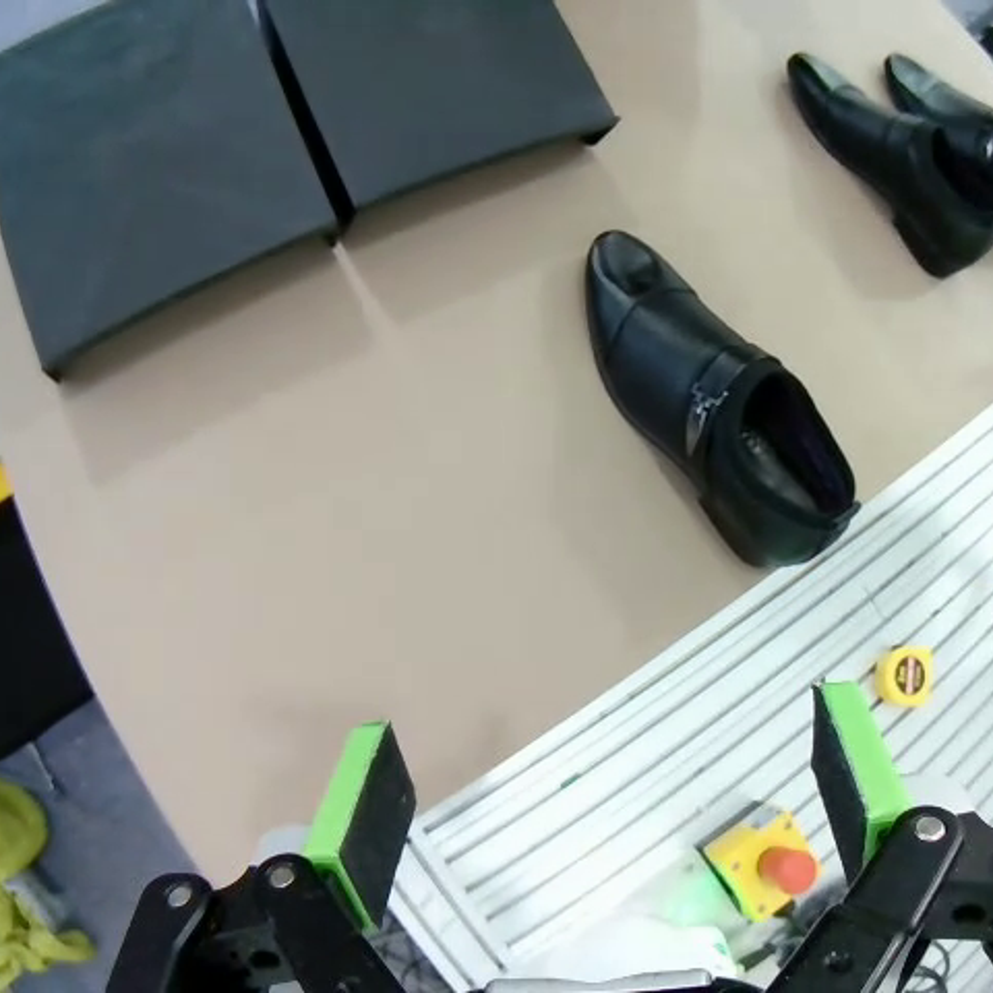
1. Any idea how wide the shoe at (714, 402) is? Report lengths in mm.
99 millimetres, roughly.
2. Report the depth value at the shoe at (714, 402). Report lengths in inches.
Maybe 18.3 inches.
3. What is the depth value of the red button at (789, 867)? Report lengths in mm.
Close to 535 millimetres.
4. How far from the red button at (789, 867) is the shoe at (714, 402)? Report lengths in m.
Close to 0.365 metres.
